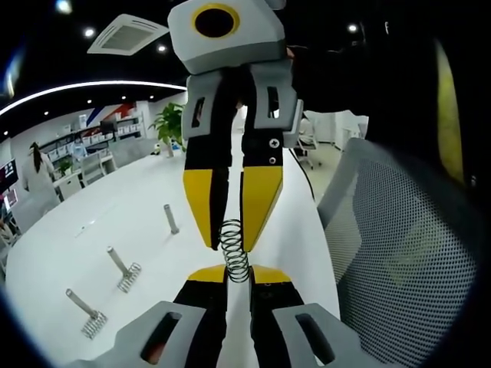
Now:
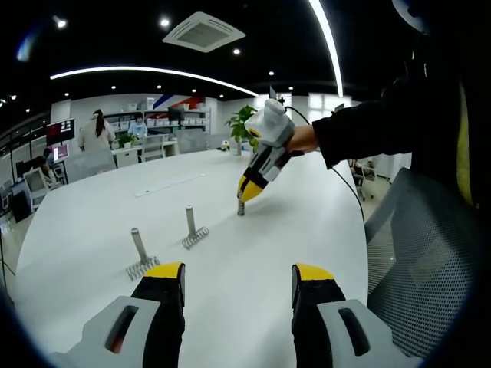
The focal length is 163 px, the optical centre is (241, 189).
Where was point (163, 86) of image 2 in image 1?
[93, 99]
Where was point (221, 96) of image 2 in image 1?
[151, 97]
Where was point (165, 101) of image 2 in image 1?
[97, 115]
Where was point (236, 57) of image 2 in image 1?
[161, 54]
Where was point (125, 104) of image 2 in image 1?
[59, 128]
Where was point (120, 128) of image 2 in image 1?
[58, 155]
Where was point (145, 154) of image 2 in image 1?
[86, 177]
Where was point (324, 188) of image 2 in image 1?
hidden
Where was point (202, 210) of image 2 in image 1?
[133, 238]
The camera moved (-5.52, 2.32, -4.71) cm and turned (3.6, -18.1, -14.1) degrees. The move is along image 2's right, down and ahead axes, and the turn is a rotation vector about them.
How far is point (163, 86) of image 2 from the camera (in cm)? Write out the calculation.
Same point in image 1: (93, 99)
Lens distortion: too large to triangulate
Estimated depth ≈ 438.1 cm
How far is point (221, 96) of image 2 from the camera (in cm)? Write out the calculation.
Same point in image 1: (151, 97)
Lens distortion: too large to triangulate
Estimated depth ≈ 616.2 cm
